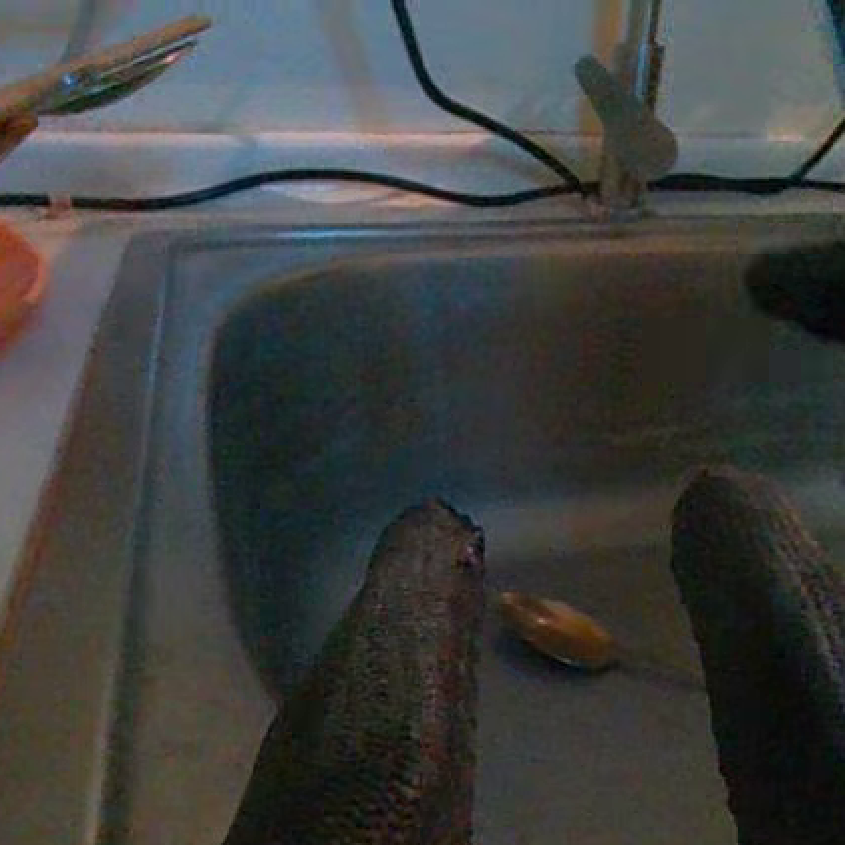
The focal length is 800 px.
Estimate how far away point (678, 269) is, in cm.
43.5
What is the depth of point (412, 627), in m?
0.07
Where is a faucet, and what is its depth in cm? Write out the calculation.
Position in the image: (641, 148)
Opposite edges: (620, 44), (636, 210)
Apparent size = √((636 - 620)² + (210 - 44)²) = 167 px
Physical size ≈ 8.6 cm
Distance = focal length · physical size / apparent size = 800 · 8.6 / 167 = 41.2 cm
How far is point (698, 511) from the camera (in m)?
0.10
